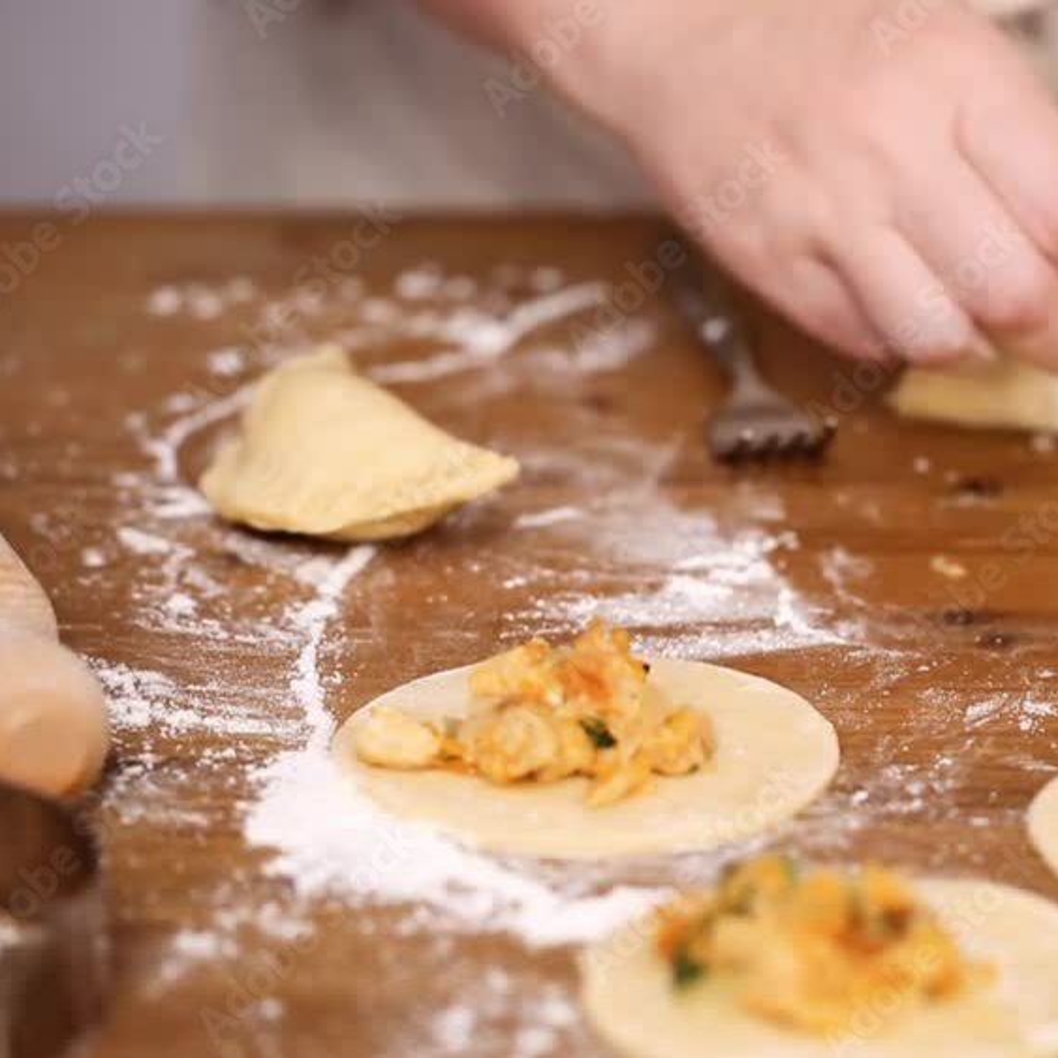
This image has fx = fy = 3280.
The fork handle has a depth from the camera of 89.3cm.
Along the camera's viewing axis, the metal fork is 86.6cm out.
Out of the spot at (504, 269) and the chicken and corn filling at pixel (555, 722), the one further from the camera is the spot at (504, 269).
The image puts the spot at (521, 899) at a depth of 63.5cm.
The distance between the lens and the spot at (341, 448) is 77.5cm.
The distance from the camera to the spot at (108, 613) is 73.9cm.
The fork handle at pixel (715, 318) lies at a distance from the metal fork at pixel (735, 357) of about 3.1cm.
The real-world distance between the chicken and corn filling at pixel (555, 722) and the spot at (341, 448) is approximately 13.6cm.
